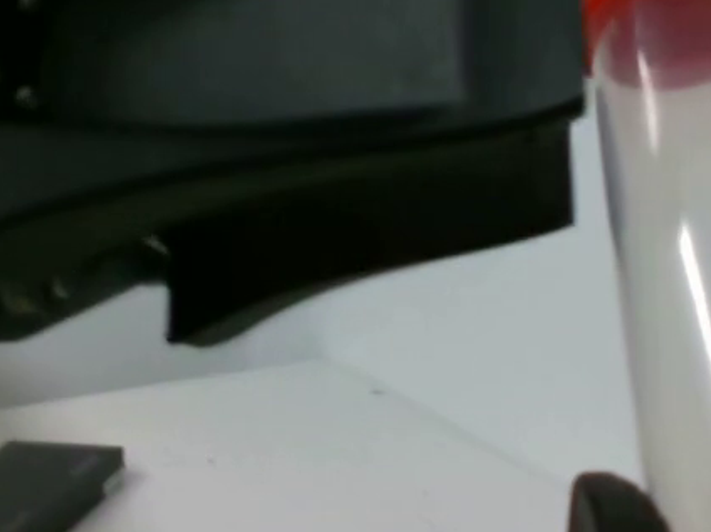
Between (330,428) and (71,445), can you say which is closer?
(71,445)

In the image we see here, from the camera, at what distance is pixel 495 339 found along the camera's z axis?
1.01m

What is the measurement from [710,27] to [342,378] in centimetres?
119.5

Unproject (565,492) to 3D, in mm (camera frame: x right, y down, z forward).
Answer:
(192, 208, 938)

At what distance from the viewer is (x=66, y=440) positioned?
1.12 metres

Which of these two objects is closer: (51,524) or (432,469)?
(51,524)

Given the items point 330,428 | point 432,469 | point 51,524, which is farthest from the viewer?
point 330,428

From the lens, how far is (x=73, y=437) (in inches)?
44.74

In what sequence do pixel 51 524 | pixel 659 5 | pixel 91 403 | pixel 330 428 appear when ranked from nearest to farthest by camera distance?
1. pixel 659 5
2. pixel 51 524
3. pixel 330 428
4. pixel 91 403

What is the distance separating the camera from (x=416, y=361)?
1166 mm

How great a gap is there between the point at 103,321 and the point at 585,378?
736mm

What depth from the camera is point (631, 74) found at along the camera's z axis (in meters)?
0.13

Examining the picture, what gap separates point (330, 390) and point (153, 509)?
0.37 m

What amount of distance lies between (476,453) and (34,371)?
25.02 inches

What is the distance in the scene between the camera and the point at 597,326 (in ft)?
2.83

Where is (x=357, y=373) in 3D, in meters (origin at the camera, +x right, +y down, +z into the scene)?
(0.002, 0.140, 1.319)

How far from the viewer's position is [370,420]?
1144 mm

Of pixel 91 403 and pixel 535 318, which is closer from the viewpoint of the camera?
pixel 535 318

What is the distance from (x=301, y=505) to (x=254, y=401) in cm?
31.3

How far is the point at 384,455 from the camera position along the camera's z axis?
1.04m

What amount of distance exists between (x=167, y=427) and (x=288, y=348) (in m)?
0.34

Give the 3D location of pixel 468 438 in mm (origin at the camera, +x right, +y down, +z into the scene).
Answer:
(119, 183, 1078)

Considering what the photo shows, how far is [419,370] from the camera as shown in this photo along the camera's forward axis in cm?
116.6
